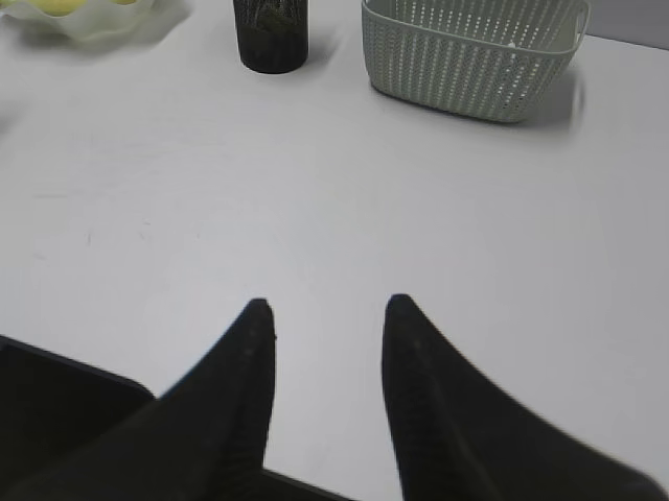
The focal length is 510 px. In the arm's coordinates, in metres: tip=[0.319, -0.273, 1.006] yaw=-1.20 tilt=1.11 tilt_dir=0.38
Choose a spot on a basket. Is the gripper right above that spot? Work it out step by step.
Basket: pixel (476, 52)
Spot straight below the gripper: below the image
Error right in the image ≈ 0.129 m
Error up in the image ≈ 0.340 m
Image right, in the arm's axes = (cos(yaw), sin(yaw)) = (cos(-1.20), sin(-1.20)) = (0.362, -0.932)
Image up, in the arm's axes = (-sin(yaw), cos(yaw)) = (0.932, 0.362)
Move = error right × image right + error up × image up = 0.129 × (0.362, -0.932) + 0.340 × (0.932, 0.362) = (0.364, 0.003) m
New position = tip + move = (0.319, -0.273) + (0.364, 0.003) = (0.683, -0.270) m
Length of the move = √(0.364² + 0.003²) = 0.364 m
Lined up (within 0.02 m)? 0.364 ≥ 0.02, so no
